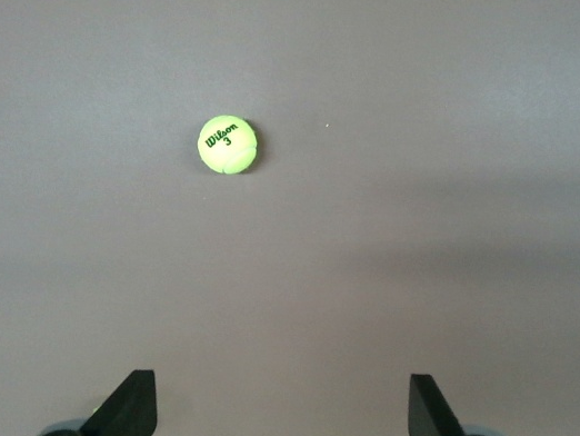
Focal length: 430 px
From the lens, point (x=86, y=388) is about 62.9 centimeters away.
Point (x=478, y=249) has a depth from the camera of 56.0 centimeters.
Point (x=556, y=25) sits 50.9 centimeters from the camera.
